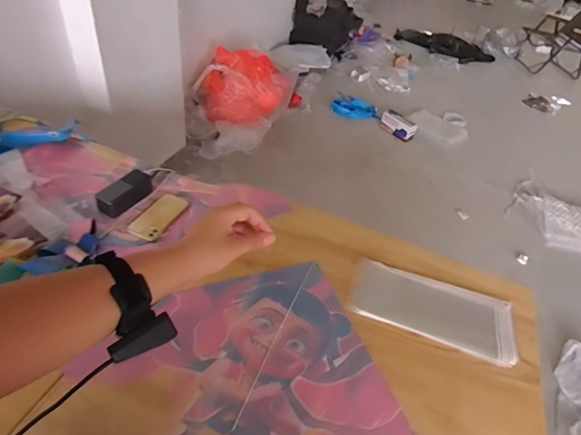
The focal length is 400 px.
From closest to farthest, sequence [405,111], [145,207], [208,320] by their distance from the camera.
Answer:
1. [208,320]
2. [145,207]
3. [405,111]

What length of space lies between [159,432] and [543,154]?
2523mm

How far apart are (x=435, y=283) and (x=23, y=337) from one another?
73.2cm

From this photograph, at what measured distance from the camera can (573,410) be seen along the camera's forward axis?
1.22 meters

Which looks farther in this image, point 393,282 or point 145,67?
point 145,67

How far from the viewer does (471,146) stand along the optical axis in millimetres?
2298

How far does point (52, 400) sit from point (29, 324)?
0.33 metres

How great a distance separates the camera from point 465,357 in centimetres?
75.0

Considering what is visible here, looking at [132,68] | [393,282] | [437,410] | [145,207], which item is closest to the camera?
[437,410]

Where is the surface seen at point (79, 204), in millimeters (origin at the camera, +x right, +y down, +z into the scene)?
(-492, -30, 927)

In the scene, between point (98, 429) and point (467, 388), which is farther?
point (467, 388)

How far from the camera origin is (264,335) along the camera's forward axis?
0.75m

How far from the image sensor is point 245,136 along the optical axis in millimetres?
2039

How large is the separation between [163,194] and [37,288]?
64.6 centimetres

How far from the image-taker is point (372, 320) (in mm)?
802

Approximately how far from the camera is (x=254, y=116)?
80.30 inches

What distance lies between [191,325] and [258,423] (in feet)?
0.70

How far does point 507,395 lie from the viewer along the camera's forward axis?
2.305ft

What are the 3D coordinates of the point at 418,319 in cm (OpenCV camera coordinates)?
(25.6, 20.4, 79.6)

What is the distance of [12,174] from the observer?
890 millimetres

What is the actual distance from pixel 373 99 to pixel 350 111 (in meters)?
0.42

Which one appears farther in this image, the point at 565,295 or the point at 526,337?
the point at 565,295

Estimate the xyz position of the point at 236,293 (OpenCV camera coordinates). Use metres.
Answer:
(-0.111, 0.155, 0.813)
